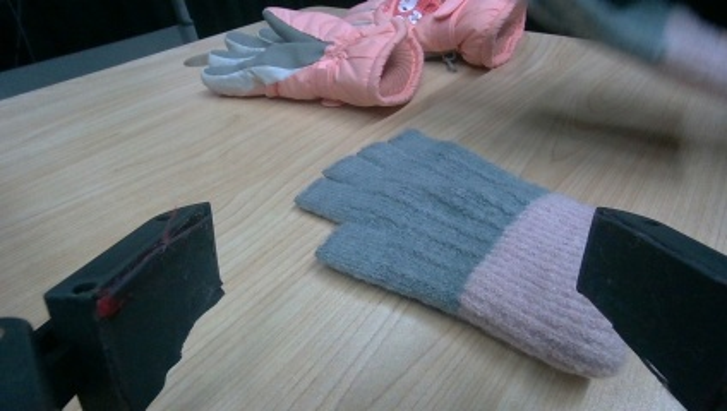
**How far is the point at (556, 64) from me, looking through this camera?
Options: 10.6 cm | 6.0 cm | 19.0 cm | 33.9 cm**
33.9 cm

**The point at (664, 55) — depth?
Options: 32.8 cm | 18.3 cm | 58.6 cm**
18.3 cm

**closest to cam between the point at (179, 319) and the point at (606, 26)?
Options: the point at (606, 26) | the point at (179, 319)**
the point at (179, 319)

